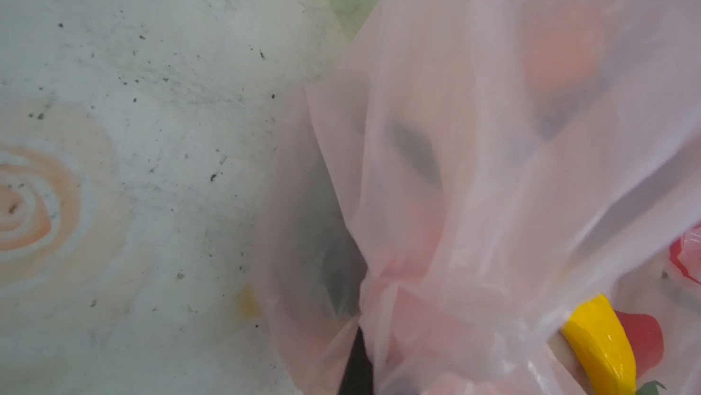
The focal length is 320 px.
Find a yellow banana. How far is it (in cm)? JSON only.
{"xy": [594, 333], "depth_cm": 17.5}
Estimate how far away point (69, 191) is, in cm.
10.9
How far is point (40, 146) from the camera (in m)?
0.11
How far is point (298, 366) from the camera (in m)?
0.13
